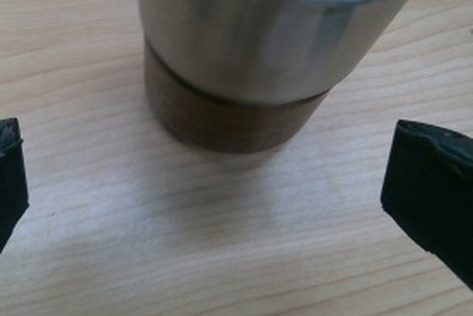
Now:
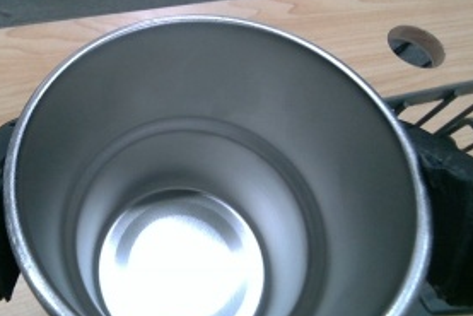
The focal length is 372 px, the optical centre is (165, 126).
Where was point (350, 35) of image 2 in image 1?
out of view
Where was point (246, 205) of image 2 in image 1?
out of view
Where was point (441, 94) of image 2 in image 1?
out of view
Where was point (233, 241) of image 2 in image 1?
out of view
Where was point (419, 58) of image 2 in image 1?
out of view
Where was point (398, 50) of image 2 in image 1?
out of view
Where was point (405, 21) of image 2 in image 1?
out of view
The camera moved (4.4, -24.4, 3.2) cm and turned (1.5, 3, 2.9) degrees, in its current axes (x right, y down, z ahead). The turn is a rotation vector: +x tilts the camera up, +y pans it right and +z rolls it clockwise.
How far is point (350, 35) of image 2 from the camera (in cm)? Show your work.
Same point in image 1: out of view, so can't triangulate
Depth ~ 32.0 cm
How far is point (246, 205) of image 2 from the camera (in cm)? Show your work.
Same point in image 1: out of view, so can't triangulate
Depth ~ 12.0 cm
